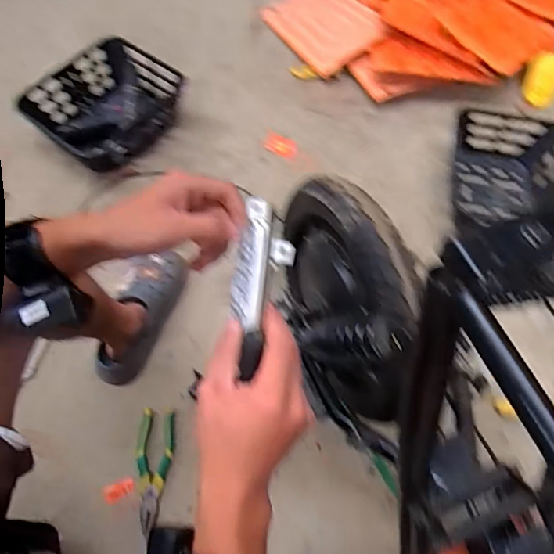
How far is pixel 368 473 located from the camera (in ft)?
2.566

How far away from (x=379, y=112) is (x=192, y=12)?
0.655 m

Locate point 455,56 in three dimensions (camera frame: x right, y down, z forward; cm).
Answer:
(47.1, -58.3, 118.5)

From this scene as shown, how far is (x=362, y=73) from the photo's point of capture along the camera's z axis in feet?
3.887

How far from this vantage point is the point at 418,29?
1236mm

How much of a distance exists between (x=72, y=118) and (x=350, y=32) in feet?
2.645

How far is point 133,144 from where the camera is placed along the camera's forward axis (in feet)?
3.587

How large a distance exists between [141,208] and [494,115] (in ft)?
3.289

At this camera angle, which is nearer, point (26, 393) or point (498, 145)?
point (26, 393)

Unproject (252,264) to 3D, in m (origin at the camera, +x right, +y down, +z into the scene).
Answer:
(-0.020, -0.010, 0.369)

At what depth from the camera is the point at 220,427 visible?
12.12 inches

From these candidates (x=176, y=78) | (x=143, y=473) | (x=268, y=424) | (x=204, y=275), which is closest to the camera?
(x=268, y=424)

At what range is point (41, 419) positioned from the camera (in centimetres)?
81.4

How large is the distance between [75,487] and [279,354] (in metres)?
0.614

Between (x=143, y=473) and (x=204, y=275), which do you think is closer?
(x=143, y=473)

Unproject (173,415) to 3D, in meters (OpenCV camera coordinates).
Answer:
(-0.186, 0.248, 0.805)

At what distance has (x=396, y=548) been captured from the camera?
0.730 m

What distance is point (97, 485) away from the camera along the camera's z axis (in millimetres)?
749

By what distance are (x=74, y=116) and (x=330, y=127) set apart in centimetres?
65.3

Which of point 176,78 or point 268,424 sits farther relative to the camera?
point 176,78

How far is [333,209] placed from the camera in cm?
58.5

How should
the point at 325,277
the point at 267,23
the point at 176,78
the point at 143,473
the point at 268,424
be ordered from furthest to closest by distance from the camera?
the point at 267,23 → the point at 176,78 → the point at 143,473 → the point at 325,277 → the point at 268,424

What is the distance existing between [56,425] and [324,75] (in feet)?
3.492
